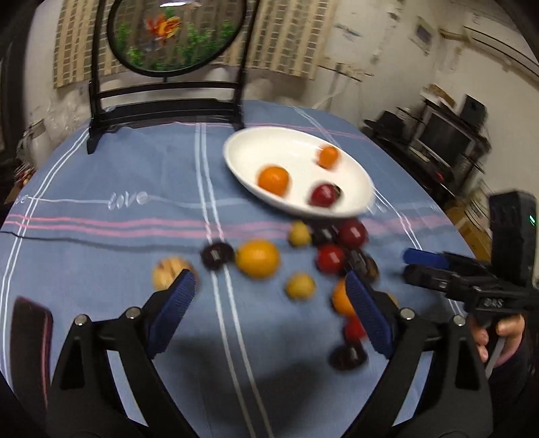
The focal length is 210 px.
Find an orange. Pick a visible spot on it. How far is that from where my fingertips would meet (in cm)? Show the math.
Where the fingertips would meet: pixel (269, 268), depth ≈ 13.1 cm
Orange: pixel (274, 178), depth ≈ 25.7 cm
Forward = object depth − fingertip depth = 25.7 − 13.1 = 12.6 cm
Right of the fingertips ≈ 0.6 cm
Down from the fingertips ≈ -7.9 cm
Total distance = √(forward² + right² + down²) = √(12.6² + 0.6² + (-7.9)²) = 14.9 cm
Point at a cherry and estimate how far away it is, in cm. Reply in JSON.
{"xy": [330, 259], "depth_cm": 20.7}
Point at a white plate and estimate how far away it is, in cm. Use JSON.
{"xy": [251, 149], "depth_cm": 35.5}
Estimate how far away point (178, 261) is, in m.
0.163
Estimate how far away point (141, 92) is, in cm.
78.3
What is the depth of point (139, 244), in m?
0.189
